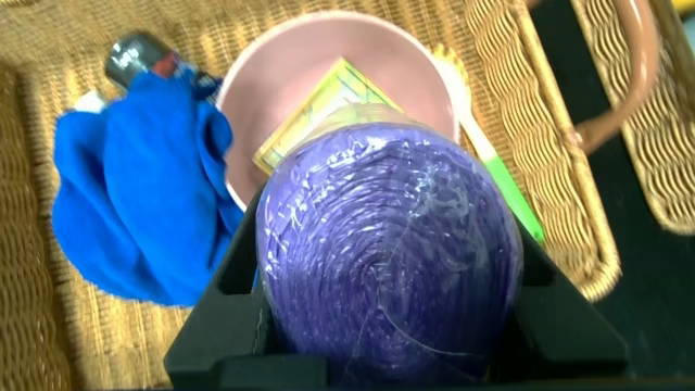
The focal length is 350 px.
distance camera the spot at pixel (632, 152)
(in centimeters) 29.3 cm
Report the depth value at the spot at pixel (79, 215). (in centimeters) 20.9 cm
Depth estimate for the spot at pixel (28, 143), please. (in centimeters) 28.3 cm
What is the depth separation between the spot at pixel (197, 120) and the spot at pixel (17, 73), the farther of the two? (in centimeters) 10.9 cm
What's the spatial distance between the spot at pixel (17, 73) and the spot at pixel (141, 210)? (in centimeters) 21.3 cm
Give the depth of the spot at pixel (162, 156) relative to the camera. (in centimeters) 17.8 cm
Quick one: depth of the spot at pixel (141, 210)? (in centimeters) 19.2 cm
